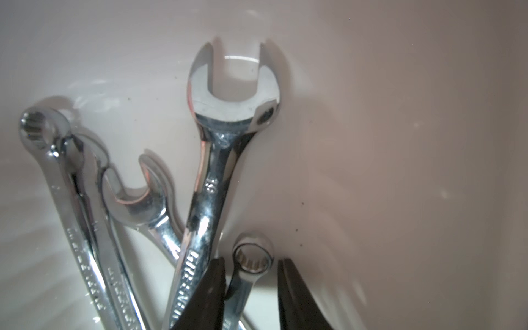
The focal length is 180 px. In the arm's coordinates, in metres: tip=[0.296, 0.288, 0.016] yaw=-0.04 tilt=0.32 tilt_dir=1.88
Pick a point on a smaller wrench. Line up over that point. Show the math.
Smaller wrench: pixel (253, 246)
Going straight down, the gripper lands at: (256, 270)
Offset right in the picture ≈ -0.001 m
Offset up in the picture ≈ 0.010 m
Picture right, in the arm's axes = (cos(yaw), sin(yaw)) = (cos(-0.04), sin(-0.04)) = (0.999, -0.040)
Picture up, in the arm's axes = (-sin(yaw), cos(yaw)) = (0.040, 0.999)
Move = offset right × picture right + offset up × picture up = -0.001 × (0.999, -0.040) + 0.010 × (0.040, 0.999) = (-0.001, 0.010) m
Goal = tip + move = (0.296, 0.288) + (-0.001, 0.010) = (0.295, 0.298) m
Length of the move = √((-0.001)² + 0.010²) = 0.010 m
Lined up already (within 0.02 m)? 0.010 < 0.02, so yes
